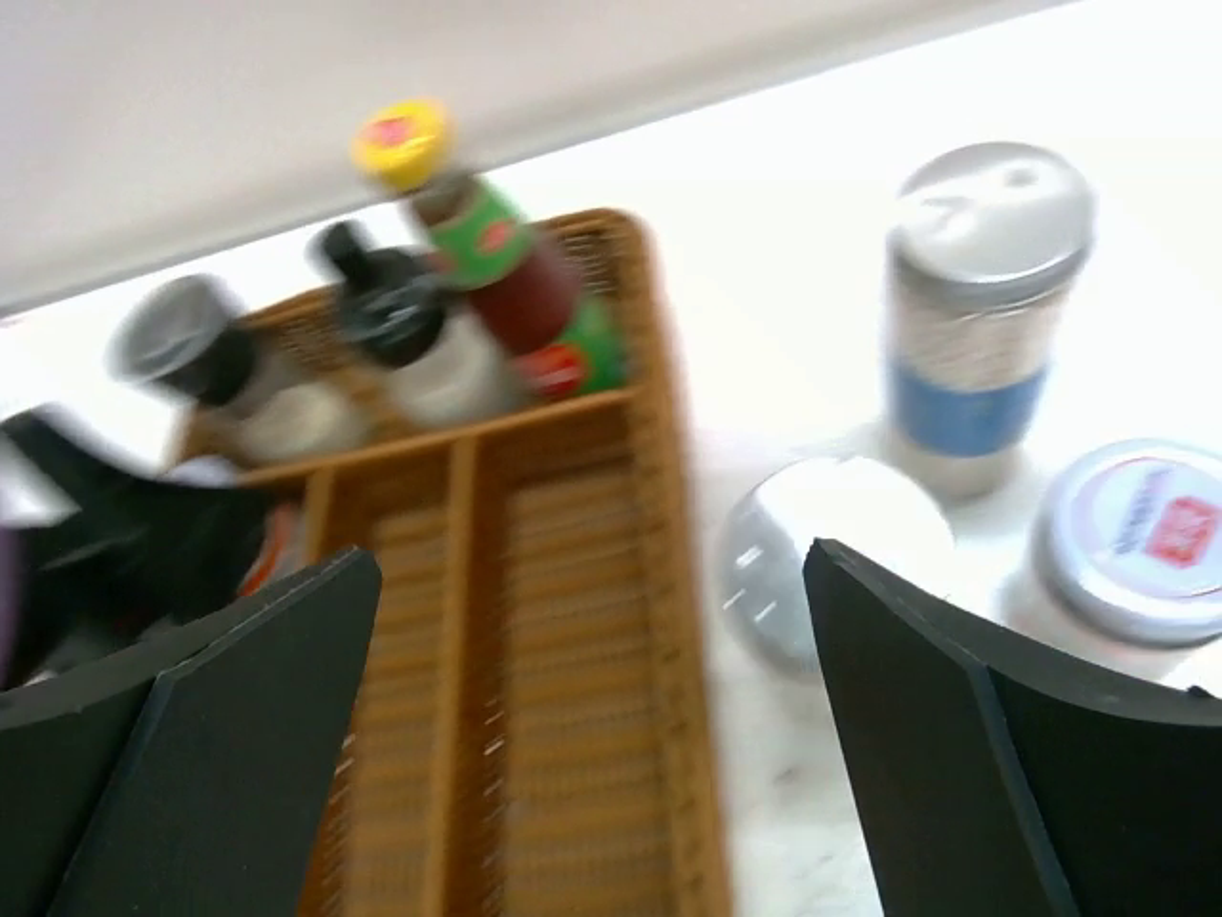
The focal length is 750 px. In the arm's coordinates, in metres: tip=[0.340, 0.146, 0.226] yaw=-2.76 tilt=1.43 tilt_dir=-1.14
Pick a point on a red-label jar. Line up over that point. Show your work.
Red-label jar: at (1148, 535)
Where the gripper would land: (767, 752)
Error right in the picture: about 0.132 m
Error up in the picture: about 0.034 m
Picture right, in the arm's axes = (cos(yaw), sin(yaw)) = (cos(-2.76), sin(-2.76)) = (-0.928, -0.372)
Picture up, in the arm's axes = (-sin(yaw), cos(yaw)) = (0.372, -0.928)
Move = error right * picture right + error up * picture up = 0.132 * (-0.928, -0.372) + 0.034 * (0.372, -0.928) = (-0.110, -0.081) m
Target = tip + move = (0.340, 0.146) + (-0.110, -0.081) = (0.230, 0.065) m
Length of the move = sqrt((-0.110)^2 + (-0.081)^2) = 0.137 m
Lined up already (within 0.02 m)? 0.137 >= 0.02, so no
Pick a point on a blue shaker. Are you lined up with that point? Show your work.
Blue shaker: at (978, 314)
Where the gripper would land: (767, 752)
Error right in the picture: about 0.099 m
Error up in the picture: about 0.096 m
Picture right, in the arm's axes = (cos(yaw), sin(yaw)) = (cos(-2.76), sin(-2.76)) = (-0.928, -0.372)
Picture up, in the arm's axes = (-sin(yaw), cos(yaw)) = (0.372, -0.928)
Move = error right * picture right + error up * picture up = 0.099 * (-0.928, -0.372) + 0.096 * (0.372, -0.928) = (-0.056, -0.126) m
Target = tip + move = (0.340, 0.146) + (-0.056, -0.126) = (0.284, 0.020) m
Length of the move = sqrt((-0.056)^2 + (-0.126)^2) = 0.138 m
Lined up (within 0.02 m)? 0.138 >= 0.02, so no
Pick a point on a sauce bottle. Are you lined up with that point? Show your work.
Sauce bottle: at (503, 258)
Where the gripper would land: (767, 752)
Error right in the picture: about -0.061 m
Error up in the picture: about 0.163 m
Picture right, in the arm's axes = (cos(yaw), sin(yaw)) = (cos(-2.76), sin(-2.76)) = (-0.928, -0.372)
Picture up, in the arm's axes = (-sin(yaw), cos(yaw)) = (0.372, -0.928)
Move = error right * picture right + error up * picture up = -0.061 * (-0.928, -0.372) + 0.163 * (0.372, -0.928) = (0.117, -0.129) m
Target = tip + move = (0.340, 0.146) + (0.117, -0.129) = (0.457, 0.017) m
Length of the move = sqrt(0.117^2 + (-0.129)^2) = 0.174 m
Lined up (within 0.02 m)? 0.174 >= 0.02, so no
